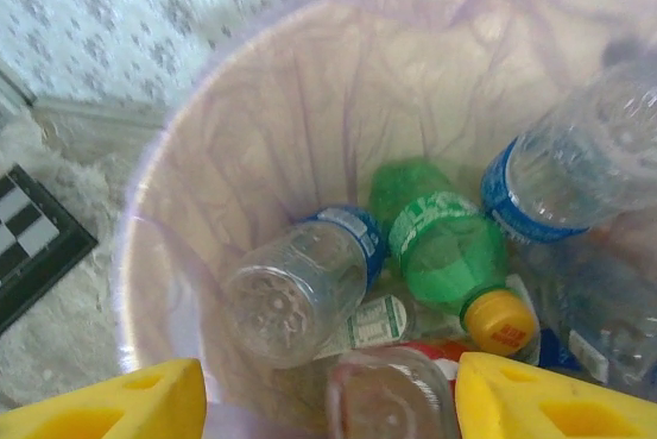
Suppose a fan blew on the bin at (169, 155) from the side that faces the centre of the picture. Which way would it get pushed, left or right?
Left
Dragging the bin at (169, 155) to the left in the image: toward the centre or away from the centre?
Away from the centre
